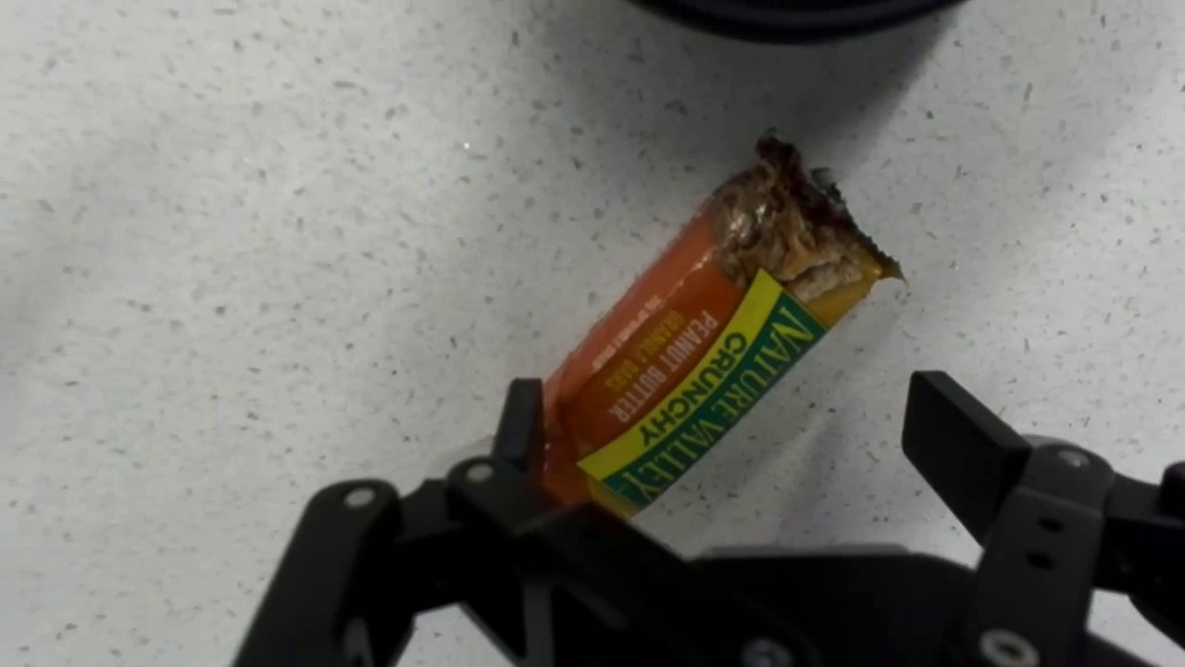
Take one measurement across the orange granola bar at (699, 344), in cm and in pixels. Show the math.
True size ≈ 4.3 cm
Edges: (638, 277), (753, 404)
Size in pixels = √((753 − 638)² + (404 − 277)²) = 171 px
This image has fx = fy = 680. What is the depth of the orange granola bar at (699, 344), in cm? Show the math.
Depth = focal length × true size / size in pixels = 680 × 4.3 / 171 = 17.1 cm
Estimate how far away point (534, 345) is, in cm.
18.5
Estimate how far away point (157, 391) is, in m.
0.176
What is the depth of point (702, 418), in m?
0.172
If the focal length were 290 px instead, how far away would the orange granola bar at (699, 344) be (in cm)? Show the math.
Depth = focal length × true size / size in pixels = 290 × 4.3 / 171 = 7.3 cm
